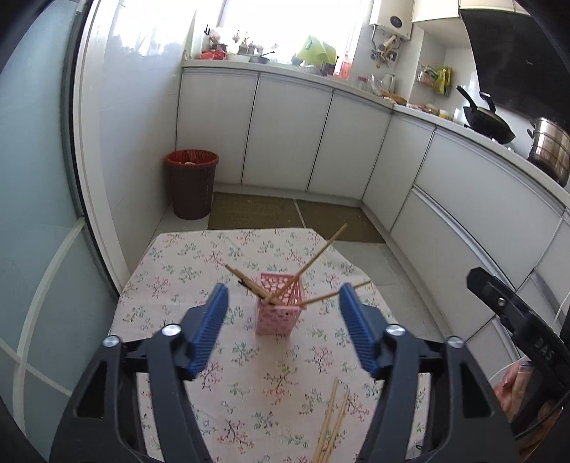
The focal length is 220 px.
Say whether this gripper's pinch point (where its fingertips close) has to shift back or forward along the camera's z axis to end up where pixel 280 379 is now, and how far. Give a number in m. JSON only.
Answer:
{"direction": "forward", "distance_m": 0.180}

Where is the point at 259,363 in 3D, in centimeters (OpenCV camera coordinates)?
(-4.4, 22.4, 32.9)

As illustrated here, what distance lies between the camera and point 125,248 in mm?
601

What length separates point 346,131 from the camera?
1129 mm

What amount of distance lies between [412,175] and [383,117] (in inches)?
16.81

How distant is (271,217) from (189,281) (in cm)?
78.8

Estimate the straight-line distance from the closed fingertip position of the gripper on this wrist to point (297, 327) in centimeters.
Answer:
31.4

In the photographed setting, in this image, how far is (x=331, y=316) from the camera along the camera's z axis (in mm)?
440

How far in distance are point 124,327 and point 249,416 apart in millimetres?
273

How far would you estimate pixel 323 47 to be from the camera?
3.274 ft

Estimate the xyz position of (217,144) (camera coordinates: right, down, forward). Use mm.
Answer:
(-365, -478, 1076)

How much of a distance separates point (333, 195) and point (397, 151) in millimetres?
511

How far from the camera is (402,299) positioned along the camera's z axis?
870mm

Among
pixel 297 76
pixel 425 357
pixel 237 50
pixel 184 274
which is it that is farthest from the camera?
pixel 237 50

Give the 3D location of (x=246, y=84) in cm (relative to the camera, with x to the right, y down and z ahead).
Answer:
(-19.4, -74.0, 90.4)

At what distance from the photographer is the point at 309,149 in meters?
1.18

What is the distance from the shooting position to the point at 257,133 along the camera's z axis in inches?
42.41

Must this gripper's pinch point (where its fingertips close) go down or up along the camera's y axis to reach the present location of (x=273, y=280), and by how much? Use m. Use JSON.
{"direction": "down", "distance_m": 0.047}

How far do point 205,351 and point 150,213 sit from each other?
0.94 m

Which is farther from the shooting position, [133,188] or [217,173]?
[217,173]

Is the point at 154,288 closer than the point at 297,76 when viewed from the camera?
Yes

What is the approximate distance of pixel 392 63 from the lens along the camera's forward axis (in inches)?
49.36

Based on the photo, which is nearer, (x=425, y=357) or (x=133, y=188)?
(x=425, y=357)

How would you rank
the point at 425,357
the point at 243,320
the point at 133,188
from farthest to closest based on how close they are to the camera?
the point at 133,188
the point at 243,320
the point at 425,357

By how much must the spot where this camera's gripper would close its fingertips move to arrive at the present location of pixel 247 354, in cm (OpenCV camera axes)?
(-6.7, 17.7, 20.9)

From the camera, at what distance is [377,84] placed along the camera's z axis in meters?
1.24

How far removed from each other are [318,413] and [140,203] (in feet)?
2.81
